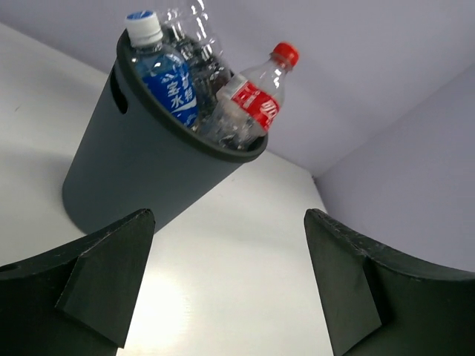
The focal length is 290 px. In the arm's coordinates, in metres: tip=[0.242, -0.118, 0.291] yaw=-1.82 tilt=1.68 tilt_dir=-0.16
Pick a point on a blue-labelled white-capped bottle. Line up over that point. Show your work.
Blue-labelled white-capped bottle: at (160, 66)
Where the gripper would land: (63, 354)
Gap right in the image ≈ -0.059 m, ignoring height (the point only appears right of the landing spot because of the viewpoint)
Gap up in the image ≈ 0.187 m
Image right, in the arm's axes = (cos(yaw), sin(yaw)) = (cos(-1.82), sin(-1.82)) = (-0.247, -0.969)
Image up, in the arm's axes = (-sin(yaw), cos(yaw)) = (0.969, -0.247)
Move = gap right * image right + gap up * image up = -0.059 * (-0.247, -0.969) + 0.187 * (0.969, -0.247) = (0.196, 0.011) m
Goal = tip + move = (0.242, -0.118) + (0.196, 0.011) = (0.438, -0.107) m
Distance to move = sqrt(0.196^2 + 0.011^2) = 0.196 m
Lined up already (within 0.02 m)? 0.196 >= 0.02, so no
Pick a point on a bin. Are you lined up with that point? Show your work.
Bin: at (139, 159)
Where the gripper would land: (63, 354)
Gap right in the image ≈ -0.034 m, ignoring height (the point only appears right of the landing spot because of the viewpoint)
Gap up in the image ≈ 0.121 m
Image right, in the arm's axes = (cos(yaw), sin(yaw)) = (cos(-1.82), sin(-1.82)) = (-0.247, -0.969)
Image up, in the arm's axes = (-sin(yaw), cos(yaw)) = (0.969, -0.247)
Move = gap right * image right + gap up * image up = -0.034 * (-0.247, -0.969) + 0.121 * (0.969, -0.247) = (0.126, 0.003) m
Goal = tip + move = (0.242, -0.118) + (0.126, 0.003) = (0.368, -0.115) m
Distance to move = sqrt(0.126^2 + 0.003^2) = 0.126 m
Lined up (within 0.02 m)? 0.126 >= 0.02, so no
